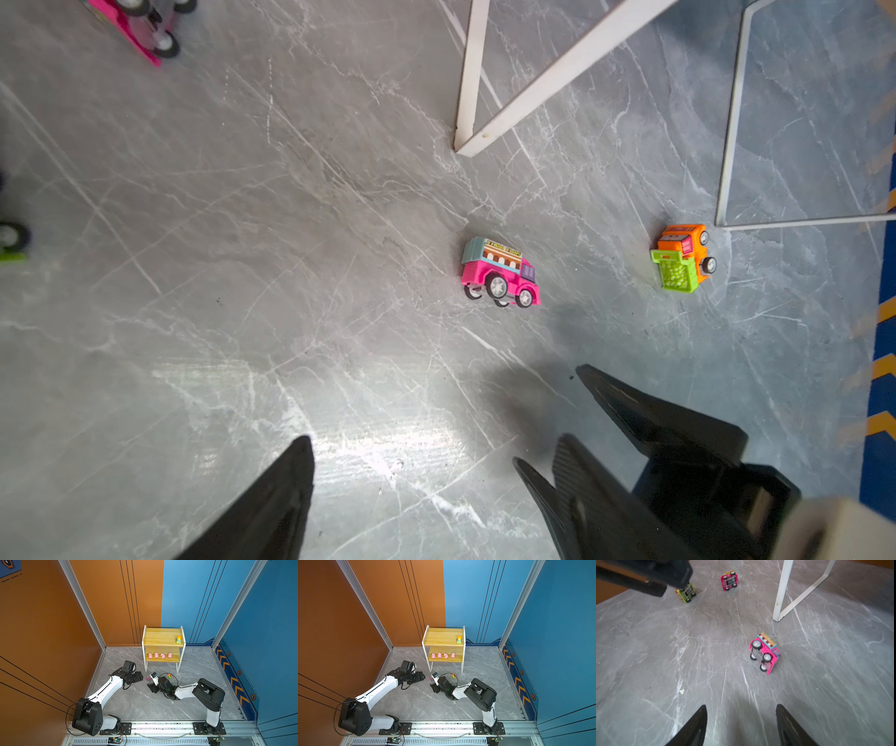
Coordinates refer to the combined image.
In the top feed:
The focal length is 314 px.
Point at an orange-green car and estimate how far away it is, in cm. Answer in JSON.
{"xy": [681, 257], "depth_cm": 25.5}
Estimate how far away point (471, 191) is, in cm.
21.0
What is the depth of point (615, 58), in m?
0.251
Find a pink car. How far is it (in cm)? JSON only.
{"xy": [500, 274], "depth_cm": 18.8}
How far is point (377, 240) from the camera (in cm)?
18.8
